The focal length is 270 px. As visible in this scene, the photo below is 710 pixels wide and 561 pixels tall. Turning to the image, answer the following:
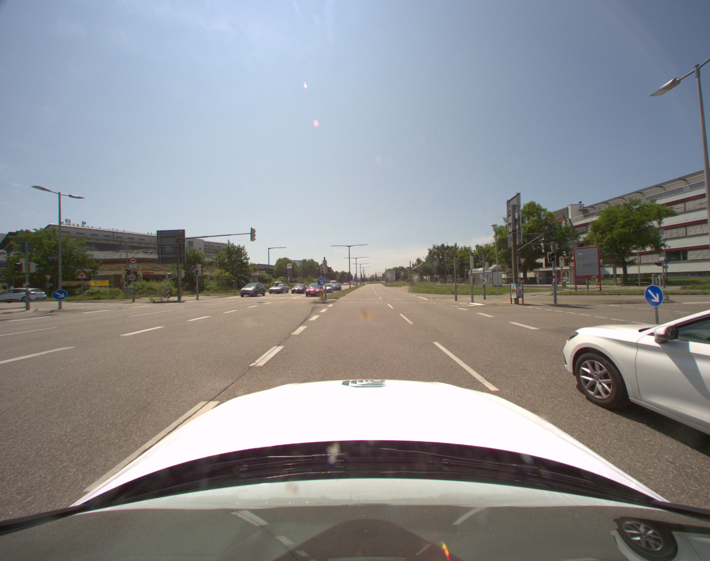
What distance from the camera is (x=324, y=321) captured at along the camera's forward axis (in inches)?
413

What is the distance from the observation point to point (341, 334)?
773 cm

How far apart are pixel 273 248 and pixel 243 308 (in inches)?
1568

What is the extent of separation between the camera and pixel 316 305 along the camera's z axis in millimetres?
18164

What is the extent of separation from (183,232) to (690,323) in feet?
98.8

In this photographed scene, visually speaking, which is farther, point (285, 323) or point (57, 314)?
point (57, 314)

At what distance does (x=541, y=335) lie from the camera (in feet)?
23.7

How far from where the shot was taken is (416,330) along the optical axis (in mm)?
8254

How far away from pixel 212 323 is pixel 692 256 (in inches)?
2154

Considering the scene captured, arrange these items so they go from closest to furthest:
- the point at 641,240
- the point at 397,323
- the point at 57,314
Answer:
the point at 397,323, the point at 57,314, the point at 641,240

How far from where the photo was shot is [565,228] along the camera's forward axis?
163ft

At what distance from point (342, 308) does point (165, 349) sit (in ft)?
32.1

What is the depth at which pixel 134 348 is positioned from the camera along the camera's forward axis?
6.48 meters

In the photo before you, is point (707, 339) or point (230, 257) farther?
point (230, 257)

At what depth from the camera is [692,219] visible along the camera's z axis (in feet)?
113

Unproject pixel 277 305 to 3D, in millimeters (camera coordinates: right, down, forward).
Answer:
(-5654, 1821, 18134)

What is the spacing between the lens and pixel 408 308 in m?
14.9

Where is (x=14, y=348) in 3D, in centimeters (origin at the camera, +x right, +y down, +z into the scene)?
(-849, 167, 653)

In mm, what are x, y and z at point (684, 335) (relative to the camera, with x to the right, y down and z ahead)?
(2730, 474, 2237)

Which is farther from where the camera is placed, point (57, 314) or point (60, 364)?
point (57, 314)

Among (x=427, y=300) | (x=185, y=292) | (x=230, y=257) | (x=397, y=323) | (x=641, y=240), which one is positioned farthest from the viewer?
(x=230, y=257)

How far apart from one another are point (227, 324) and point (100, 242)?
283ft

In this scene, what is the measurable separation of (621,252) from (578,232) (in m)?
17.3
